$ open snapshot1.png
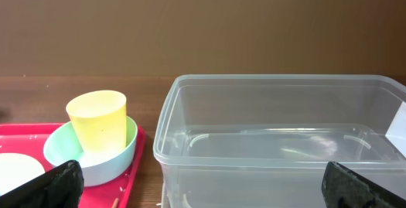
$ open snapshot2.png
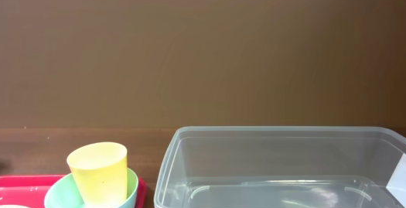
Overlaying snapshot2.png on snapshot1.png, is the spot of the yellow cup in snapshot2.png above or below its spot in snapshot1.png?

below

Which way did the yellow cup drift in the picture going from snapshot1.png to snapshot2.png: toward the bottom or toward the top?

toward the bottom

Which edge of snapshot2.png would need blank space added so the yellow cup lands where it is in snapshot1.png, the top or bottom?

bottom

